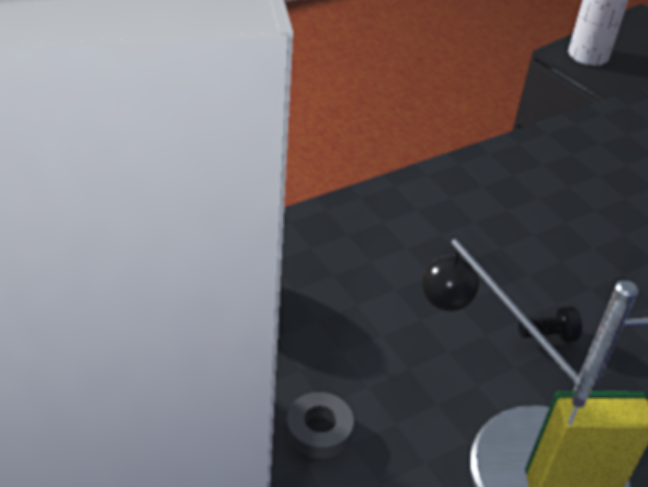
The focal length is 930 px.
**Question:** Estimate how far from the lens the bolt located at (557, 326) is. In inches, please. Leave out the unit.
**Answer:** 39.5

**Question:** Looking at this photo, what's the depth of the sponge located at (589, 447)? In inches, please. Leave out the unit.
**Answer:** 26.8

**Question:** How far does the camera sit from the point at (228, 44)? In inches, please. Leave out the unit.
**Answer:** 13.8

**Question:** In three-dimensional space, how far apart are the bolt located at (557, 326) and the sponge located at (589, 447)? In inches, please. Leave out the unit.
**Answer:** 13.1

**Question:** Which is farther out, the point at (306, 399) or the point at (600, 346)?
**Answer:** point at (306, 399)

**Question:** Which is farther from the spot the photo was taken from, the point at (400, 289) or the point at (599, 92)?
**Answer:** point at (599, 92)

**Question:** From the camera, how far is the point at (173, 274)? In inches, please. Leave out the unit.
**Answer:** 16.9

